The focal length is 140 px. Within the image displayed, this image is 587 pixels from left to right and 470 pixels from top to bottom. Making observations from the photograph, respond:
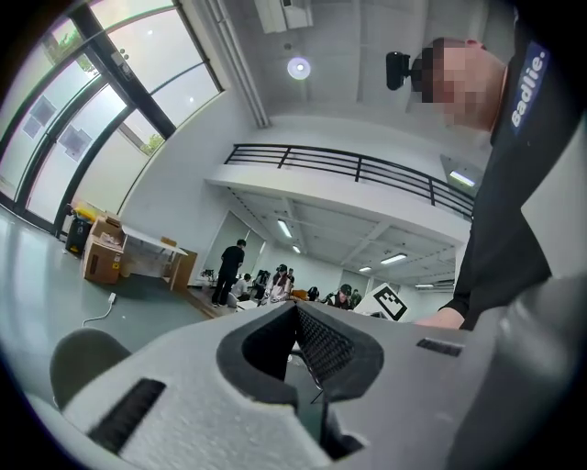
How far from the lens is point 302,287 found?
4655 mm

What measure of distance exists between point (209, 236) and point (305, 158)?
299.0 centimetres

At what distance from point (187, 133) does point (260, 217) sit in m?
3.222

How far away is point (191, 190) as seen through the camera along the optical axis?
243.2 centimetres

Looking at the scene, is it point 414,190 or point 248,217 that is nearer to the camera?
point 414,190

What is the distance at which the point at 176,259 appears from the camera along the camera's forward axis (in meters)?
2.346

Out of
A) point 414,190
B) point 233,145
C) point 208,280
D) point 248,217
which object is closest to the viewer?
point 414,190

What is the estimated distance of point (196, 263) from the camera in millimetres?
3094

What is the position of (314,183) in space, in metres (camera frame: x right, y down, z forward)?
(0.319, -0.815, 2.070)

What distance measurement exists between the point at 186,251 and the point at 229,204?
5.566 ft

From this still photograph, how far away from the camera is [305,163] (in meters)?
2.523

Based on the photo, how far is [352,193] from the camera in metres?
1.889

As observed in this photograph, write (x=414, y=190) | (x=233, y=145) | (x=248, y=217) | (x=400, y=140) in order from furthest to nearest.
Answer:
(x=248, y=217) → (x=233, y=145) → (x=400, y=140) → (x=414, y=190)

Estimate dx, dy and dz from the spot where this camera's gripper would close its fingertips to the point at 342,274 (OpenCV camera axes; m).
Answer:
(1.769, 1.387, 4.678)

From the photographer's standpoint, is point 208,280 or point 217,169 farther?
point 208,280

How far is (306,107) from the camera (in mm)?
2977

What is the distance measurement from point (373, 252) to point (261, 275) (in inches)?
144.73

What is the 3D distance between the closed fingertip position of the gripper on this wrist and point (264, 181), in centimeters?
245.0

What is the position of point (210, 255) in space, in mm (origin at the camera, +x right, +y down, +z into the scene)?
(-2348, 574, 3562)

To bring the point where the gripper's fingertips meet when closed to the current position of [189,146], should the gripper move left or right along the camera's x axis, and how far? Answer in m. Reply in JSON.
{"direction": "left", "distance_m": 2.022}

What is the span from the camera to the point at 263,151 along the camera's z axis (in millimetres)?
2836

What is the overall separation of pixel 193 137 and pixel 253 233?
352.2 centimetres

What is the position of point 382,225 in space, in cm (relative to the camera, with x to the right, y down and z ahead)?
(156.6, -17.8, 221.7)

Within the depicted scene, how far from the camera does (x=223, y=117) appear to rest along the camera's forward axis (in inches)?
95.18

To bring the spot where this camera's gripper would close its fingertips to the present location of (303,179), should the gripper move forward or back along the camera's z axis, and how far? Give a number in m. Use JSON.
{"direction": "forward", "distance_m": 2.028}

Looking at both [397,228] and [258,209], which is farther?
[258,209]

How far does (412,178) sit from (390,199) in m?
1.039
